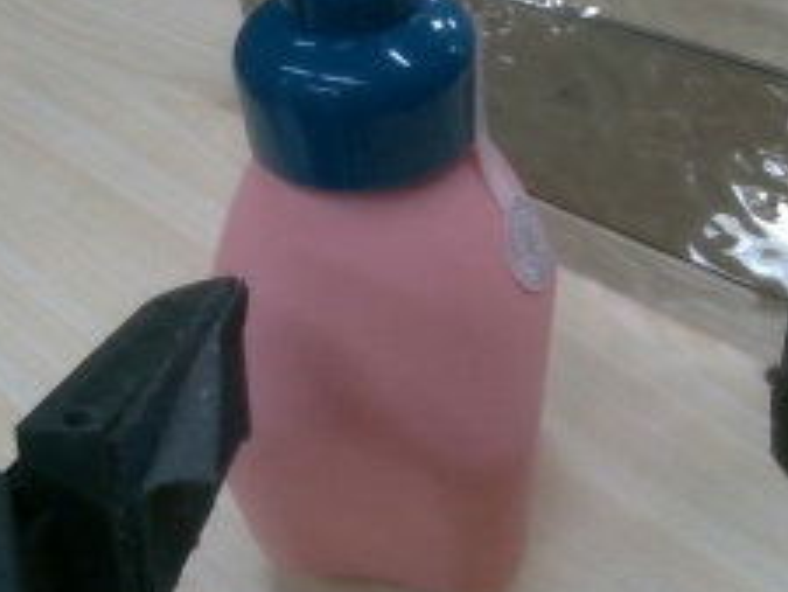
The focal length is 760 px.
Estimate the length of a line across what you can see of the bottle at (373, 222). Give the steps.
Physical size ~ 5.4 cm
Endpoints: (232, 210), (543, 237)
Size in pixels = sqrt((543 - 232)**2 + (237 - 210)**2) = 312 px
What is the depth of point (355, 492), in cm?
14.9
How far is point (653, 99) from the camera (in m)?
0.225
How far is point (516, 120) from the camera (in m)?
0.266
